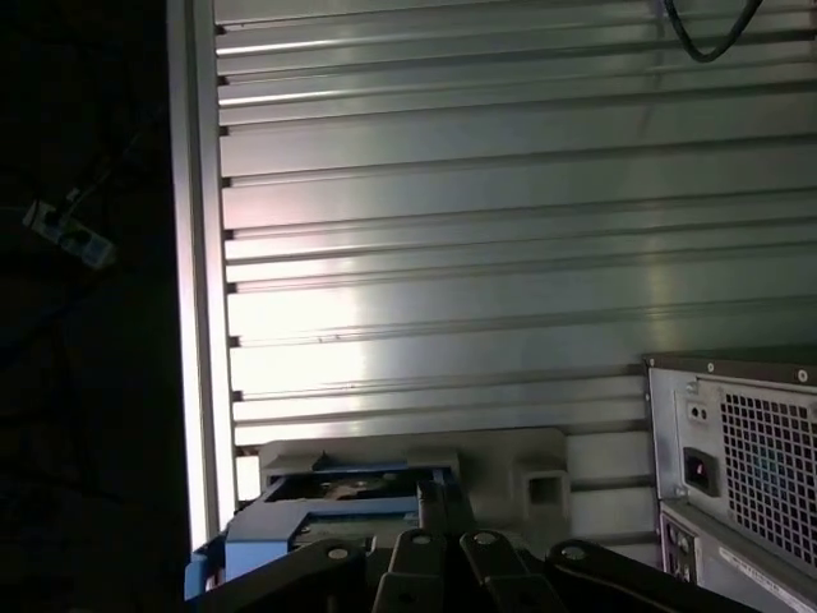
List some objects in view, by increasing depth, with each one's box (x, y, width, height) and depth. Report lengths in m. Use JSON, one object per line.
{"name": "blue and gray plastic device", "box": [185, 457, 269, 143], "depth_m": 0.248}
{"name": "black cable", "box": [0, 462, 126, 42], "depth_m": 1.190}
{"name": "black cable", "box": [50, 322, 50, 168], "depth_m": 1.196}
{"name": "black cable", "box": [0, 273, 106, 99], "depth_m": 1.202}
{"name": "white power strip", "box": [23, 202, 93, 67], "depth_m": 1.214}
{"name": "black cable", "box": [50, 103, 117, 120], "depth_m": 1.227}

